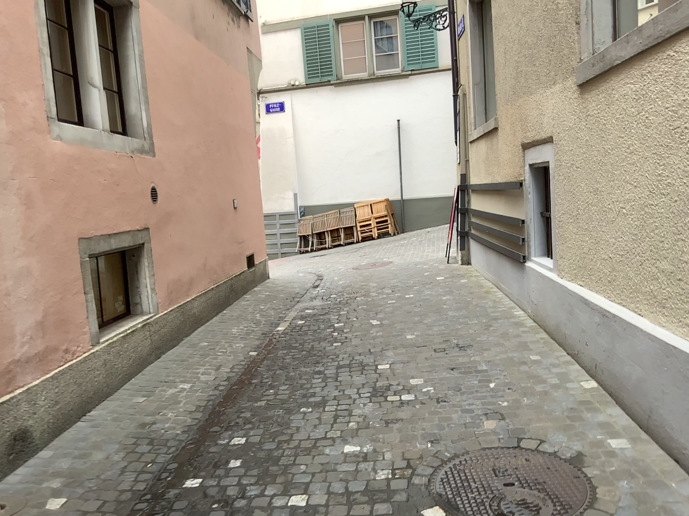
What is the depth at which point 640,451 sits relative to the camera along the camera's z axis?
2834mm

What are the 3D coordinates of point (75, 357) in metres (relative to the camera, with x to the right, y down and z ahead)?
(-1.77, 0.67, 3.85)

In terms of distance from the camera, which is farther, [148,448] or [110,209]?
[110,209]

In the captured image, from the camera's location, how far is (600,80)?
3.48 metres

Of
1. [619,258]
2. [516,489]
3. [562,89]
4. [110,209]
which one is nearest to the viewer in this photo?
[516,489]

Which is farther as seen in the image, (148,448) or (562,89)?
(562,89)

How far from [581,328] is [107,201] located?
3.57 m

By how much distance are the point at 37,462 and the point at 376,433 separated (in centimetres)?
194

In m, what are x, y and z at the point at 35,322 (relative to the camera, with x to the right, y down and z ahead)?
(-1.86, 0.39, 3.50)

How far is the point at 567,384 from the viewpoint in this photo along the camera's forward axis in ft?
12.3

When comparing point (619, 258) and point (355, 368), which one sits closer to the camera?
point (619, 258)

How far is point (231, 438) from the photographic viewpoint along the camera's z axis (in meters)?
3.51

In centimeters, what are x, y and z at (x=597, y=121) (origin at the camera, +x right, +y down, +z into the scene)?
(161, -85, 356)

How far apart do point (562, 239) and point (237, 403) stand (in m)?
2.72

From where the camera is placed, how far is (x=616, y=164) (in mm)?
3314

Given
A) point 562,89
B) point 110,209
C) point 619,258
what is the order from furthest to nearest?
point 110,209
point 562,89
point 619,258

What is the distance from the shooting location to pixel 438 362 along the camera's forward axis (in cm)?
451

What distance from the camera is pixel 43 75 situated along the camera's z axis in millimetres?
3637

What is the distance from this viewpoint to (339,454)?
3154mm

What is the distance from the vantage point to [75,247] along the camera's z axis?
3.88 meters

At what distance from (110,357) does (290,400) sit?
4.69ft

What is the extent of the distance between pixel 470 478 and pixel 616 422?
976 millimetres

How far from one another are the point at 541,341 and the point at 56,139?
3948 mm
